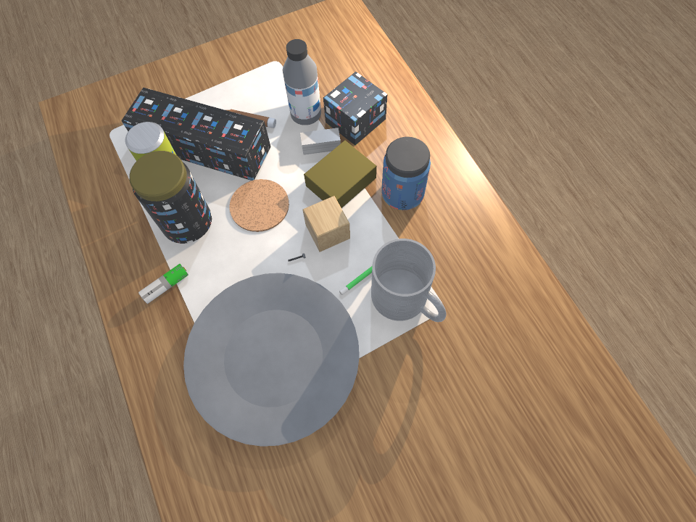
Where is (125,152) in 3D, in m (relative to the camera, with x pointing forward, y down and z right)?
(0.871, -0.179, -0.366)

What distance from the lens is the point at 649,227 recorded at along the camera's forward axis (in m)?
1.710

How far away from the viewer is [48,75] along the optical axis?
6.703ft

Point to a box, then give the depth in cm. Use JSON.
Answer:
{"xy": [341, 174], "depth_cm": 80.1}

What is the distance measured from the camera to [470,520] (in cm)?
63.5

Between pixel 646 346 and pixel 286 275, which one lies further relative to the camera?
pixel 646 346

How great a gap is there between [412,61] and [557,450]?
1.694m

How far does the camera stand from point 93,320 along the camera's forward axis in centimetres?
162.3

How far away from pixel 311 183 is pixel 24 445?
1.251 m

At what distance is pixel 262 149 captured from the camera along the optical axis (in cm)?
83.4

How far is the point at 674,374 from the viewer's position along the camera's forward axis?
59.60 inches

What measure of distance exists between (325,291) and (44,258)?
1.365 meters

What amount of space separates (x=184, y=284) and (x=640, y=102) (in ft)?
6.041

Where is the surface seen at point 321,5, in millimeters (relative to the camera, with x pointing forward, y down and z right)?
(1003, -485, -50)

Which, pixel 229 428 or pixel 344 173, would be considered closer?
pixel 229 428

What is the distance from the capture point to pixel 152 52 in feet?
6.820

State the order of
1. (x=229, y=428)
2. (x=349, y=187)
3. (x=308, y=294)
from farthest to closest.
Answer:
(x=349, y=187)
(x=308, y=294)
(x=229, y=428)

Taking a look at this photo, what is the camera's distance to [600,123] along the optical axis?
1.886m
